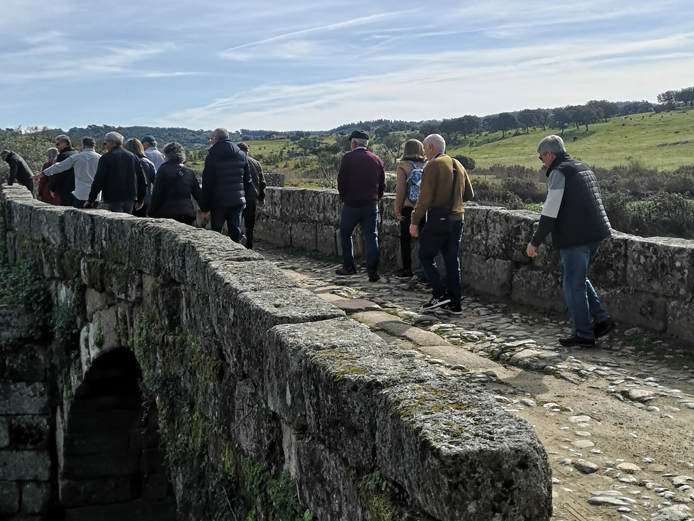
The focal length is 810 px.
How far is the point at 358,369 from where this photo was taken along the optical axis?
3051mm

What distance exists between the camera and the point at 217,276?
4787mm

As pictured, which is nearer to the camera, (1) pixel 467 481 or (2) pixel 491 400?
(1) pixel 467 481

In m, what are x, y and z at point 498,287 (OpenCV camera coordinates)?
(1.57, 0.28, 8.40)

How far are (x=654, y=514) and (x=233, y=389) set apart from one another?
224cm

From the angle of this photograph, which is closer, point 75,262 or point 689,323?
point 689,323

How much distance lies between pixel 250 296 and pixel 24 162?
46.3 ft

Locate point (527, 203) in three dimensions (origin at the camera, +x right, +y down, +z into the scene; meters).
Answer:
(5.31, -1.66, 23.77)

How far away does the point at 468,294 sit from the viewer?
8675mm

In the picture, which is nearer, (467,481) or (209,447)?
(467,481)

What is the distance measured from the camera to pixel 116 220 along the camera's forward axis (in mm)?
7300

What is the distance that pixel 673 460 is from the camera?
4018 mm

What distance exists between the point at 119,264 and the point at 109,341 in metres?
0.87

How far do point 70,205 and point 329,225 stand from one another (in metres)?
3.90

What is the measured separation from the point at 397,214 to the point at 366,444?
6.31m

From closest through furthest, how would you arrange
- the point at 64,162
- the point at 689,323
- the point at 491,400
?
the point at 491,400 → the point at 689,323 → the point at 64,162

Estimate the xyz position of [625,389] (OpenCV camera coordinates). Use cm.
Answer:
(183, 85, 531)

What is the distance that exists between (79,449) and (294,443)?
6323mm

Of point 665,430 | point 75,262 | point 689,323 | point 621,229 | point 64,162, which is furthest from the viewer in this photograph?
point 621,229

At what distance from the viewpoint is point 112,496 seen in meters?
9.34

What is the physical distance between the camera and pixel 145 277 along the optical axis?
6.51 meters

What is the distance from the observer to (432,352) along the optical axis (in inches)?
243

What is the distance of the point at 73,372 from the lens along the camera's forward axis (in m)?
8.95
